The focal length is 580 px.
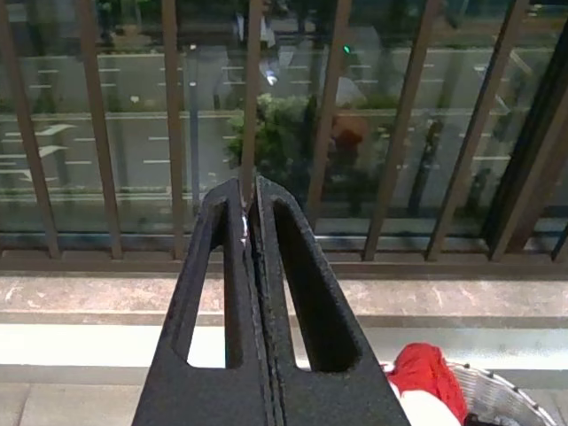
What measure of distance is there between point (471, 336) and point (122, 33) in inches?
37.00

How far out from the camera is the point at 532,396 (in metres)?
1.382

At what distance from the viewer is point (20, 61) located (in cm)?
85.7

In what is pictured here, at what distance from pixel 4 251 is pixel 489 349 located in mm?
1057

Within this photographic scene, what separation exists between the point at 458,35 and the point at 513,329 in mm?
661

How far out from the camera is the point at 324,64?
3.029ft

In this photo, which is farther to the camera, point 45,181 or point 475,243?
point 475,243

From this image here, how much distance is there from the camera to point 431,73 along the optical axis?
0.962 metres

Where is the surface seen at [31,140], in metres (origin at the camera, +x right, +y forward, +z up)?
(-0.443, 0.951, 0.129)

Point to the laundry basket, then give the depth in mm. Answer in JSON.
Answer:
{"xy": [522, 408], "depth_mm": 988}

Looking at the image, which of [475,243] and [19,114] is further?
[475,243]

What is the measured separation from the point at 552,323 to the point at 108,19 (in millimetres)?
1015

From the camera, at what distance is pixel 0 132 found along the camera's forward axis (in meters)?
0.946

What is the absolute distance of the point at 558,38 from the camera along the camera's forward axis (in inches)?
37.70

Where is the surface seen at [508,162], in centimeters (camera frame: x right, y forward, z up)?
(40.3, 113.0, 9.3)

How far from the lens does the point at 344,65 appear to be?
0.931 meters

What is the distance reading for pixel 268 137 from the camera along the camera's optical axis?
1012 mm
